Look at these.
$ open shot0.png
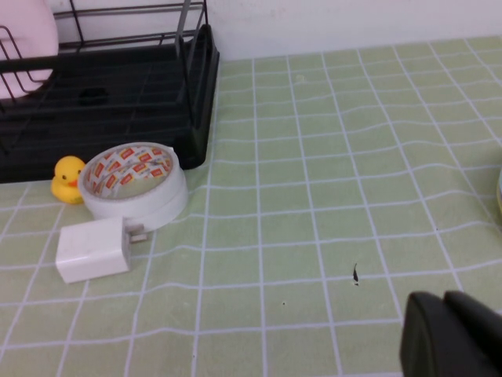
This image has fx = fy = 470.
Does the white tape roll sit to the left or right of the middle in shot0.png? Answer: left
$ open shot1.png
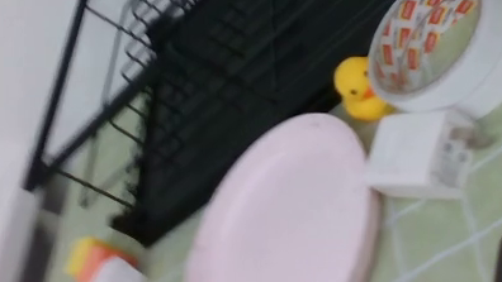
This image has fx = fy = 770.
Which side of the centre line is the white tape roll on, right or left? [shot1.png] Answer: right
